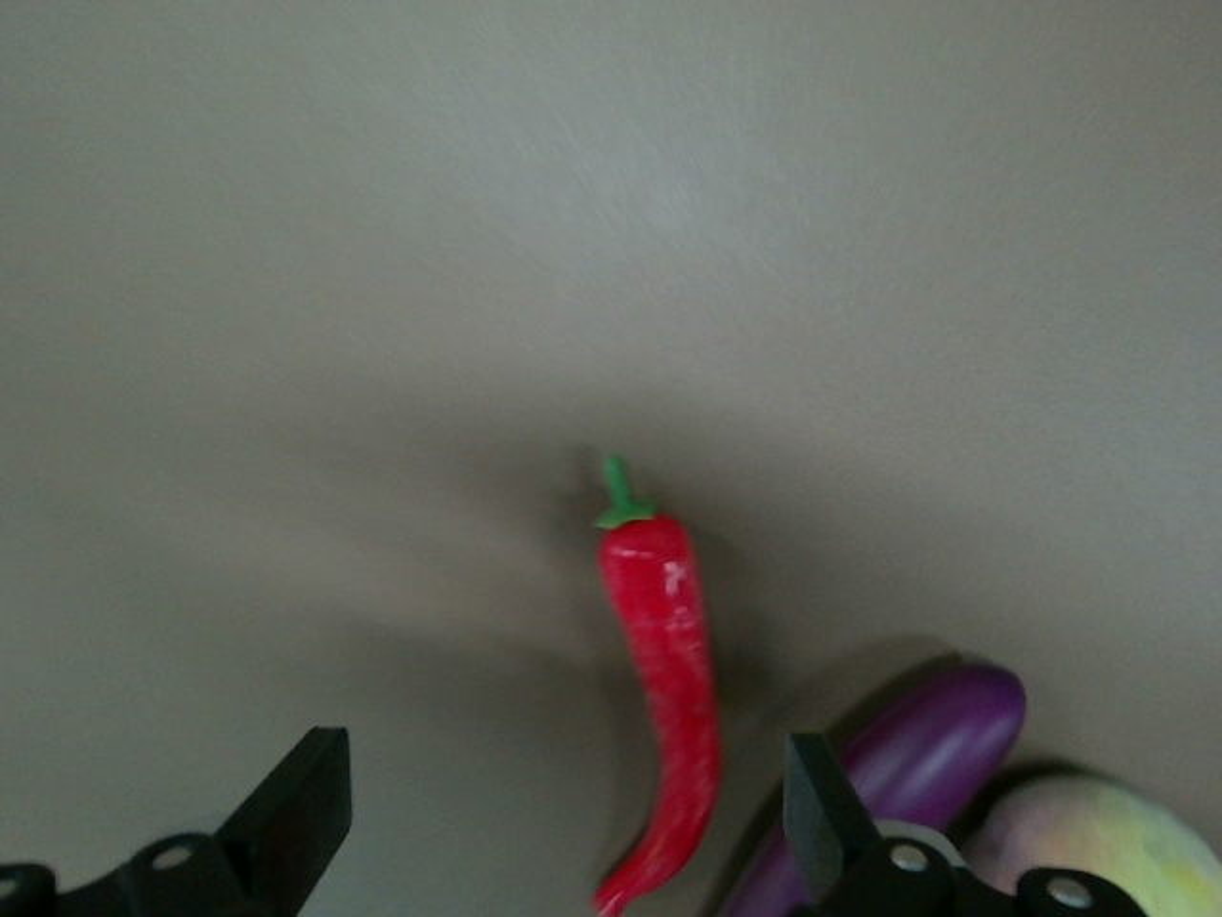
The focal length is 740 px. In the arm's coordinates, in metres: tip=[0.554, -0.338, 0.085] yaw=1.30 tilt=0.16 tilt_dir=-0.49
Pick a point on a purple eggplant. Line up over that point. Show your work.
Purple eggplant: at (936, 746)
Going straight down, the gripper lands at: (596, 579)
Offset right in the image: about 0.109 m
Offset up in the image: about -0.044 m
Image right, in the arm's axes = (cos(yaw), sin(yaw)) = (cos(1.30), sin(1.30)) = (0.267, 0.964)
Image up, in the arm's axes = (-sin(yaw), cos(yaw)) = (-0.964, 0.267)
Move = offset right * image right + offset up * image up = 0.109 * (0.267, 0.964) + (-0.044) * (-0.964, 0.267) = (0.072, 0.093) m
Goal = tip + move = (0.554, -0.338) + (0.072, 0.093) = (0.626, -0.245) m
Length of the move = sqrt(0.072^2 + 0.093^2) = 0.118 m
Lined up to begin with (within 0.02 m)? 0.118 >= 0.02, so no
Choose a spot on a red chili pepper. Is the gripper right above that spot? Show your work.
Red chili pepper: at (646, 558)
Going straight down, the gripper lands at: (596, 579)
Offset right in the image: about 0.018 m
Offset up in the image: about 0.015 m
Image right, in the arm's axes = (cos(yaw), sin(yaw)) = (cos(1.30), sin(1.30)) = (0.267, 0.964)
Image up, in the arm's axes = (-sin(yaw), cos(yaw)) = (-0.964, 0.267)
Move = offset right * image right + offset up * image up = 0.018 * (0.267, 0.964) + 0.015 * (-0.964, 0.267) = (-0.010, 0.021) m
Goal = tip + move = (0.554, -0.338) + (-0.010, 0.021) = (0.544, -0.317) m
Length of the move = sqrt((-0.010)^2 + 0.021^2) = 0.023 m
Lined up (within 0.02 m)? 0.023 >= 0.02, so no
